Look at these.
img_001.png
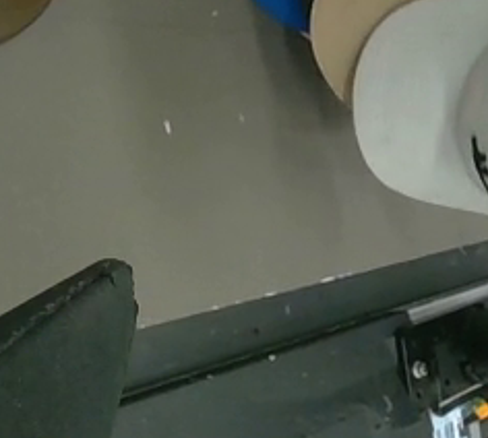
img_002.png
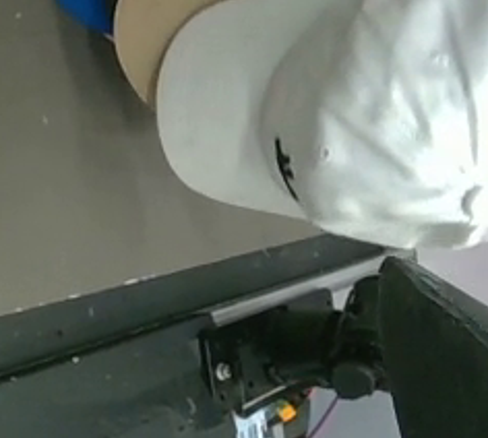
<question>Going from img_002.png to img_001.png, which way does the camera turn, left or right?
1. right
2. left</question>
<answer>2</answer>
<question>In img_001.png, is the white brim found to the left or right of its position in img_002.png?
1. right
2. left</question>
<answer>1</answer>
